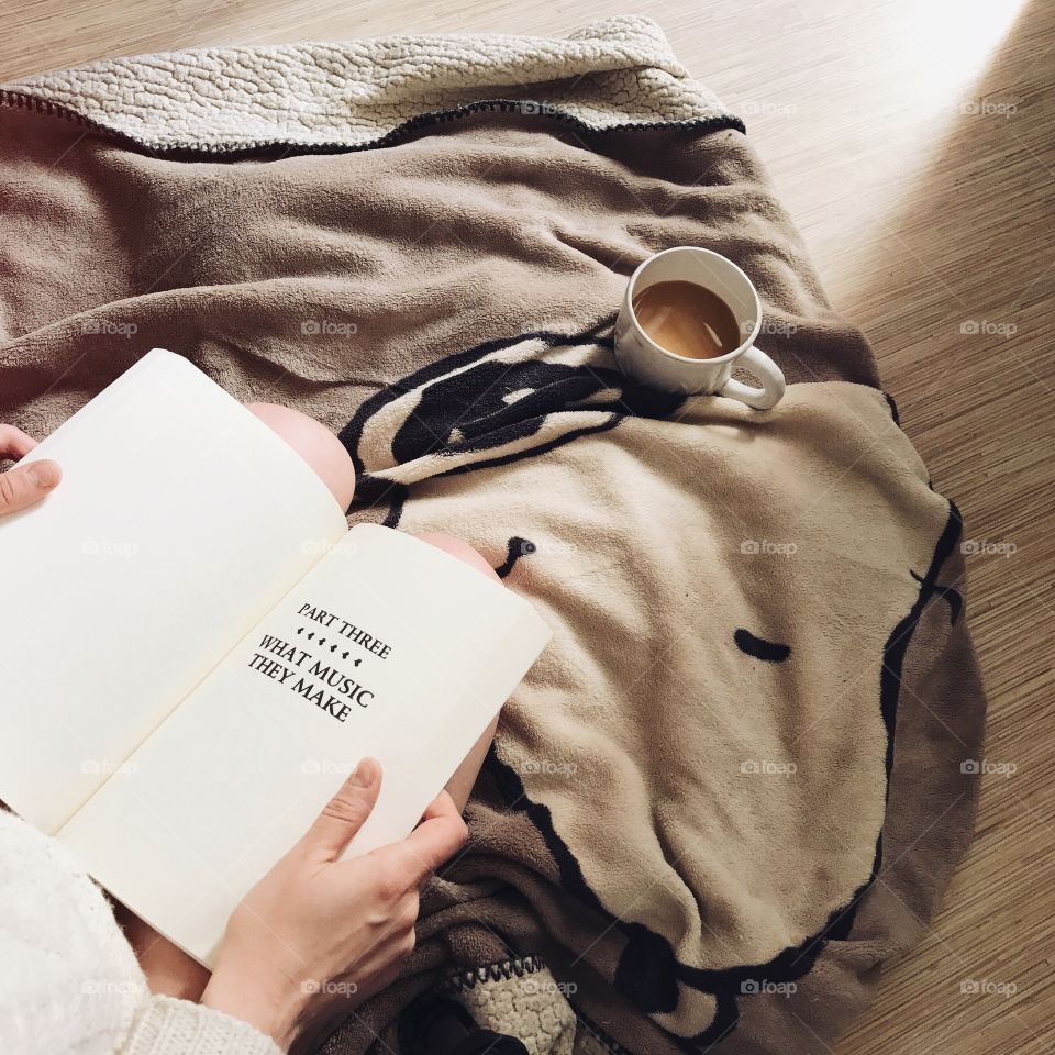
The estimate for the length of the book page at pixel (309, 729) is 0.221 m.
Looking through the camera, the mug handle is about 0.679 m away.
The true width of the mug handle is 0.030 m.
